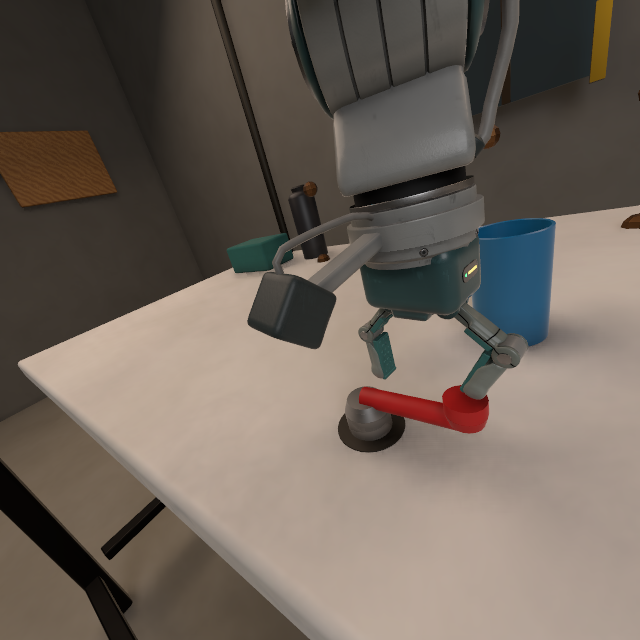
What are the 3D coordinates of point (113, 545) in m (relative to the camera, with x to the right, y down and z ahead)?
(-0.580, 0.633, 0.833)

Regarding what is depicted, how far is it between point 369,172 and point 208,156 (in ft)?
9.482

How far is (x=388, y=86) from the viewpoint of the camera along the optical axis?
0.124m

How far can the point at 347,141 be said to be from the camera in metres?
0.130

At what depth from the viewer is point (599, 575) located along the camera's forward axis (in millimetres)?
133

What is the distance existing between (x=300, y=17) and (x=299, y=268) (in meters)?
0.750

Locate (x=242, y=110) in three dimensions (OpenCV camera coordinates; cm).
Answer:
(-55.3, -149.4, 211.6)

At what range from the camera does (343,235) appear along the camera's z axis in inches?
83.33

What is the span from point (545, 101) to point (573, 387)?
5.271 feet

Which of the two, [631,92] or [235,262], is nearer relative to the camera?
[235,262]

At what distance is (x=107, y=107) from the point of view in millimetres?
2652

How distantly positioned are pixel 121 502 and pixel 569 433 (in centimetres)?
158.0

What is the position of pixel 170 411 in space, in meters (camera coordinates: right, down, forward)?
(-0.174, 0.106, 0.345)

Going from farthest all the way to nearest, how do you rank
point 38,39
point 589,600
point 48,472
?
point 38,39 → point 48,472 → point 589,600

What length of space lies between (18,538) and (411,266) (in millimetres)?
1872

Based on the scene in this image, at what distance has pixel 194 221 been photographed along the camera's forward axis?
3.041 metres

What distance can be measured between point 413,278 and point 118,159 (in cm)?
352.7

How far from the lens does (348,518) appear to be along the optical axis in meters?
0.184

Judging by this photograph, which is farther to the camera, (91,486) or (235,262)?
(91,486)

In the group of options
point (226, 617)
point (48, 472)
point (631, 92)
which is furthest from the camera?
point (48, 472)

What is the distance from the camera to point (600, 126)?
1201 millimetres

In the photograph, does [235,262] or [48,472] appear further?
[48,472]

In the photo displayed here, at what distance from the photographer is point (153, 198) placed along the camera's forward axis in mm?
2987
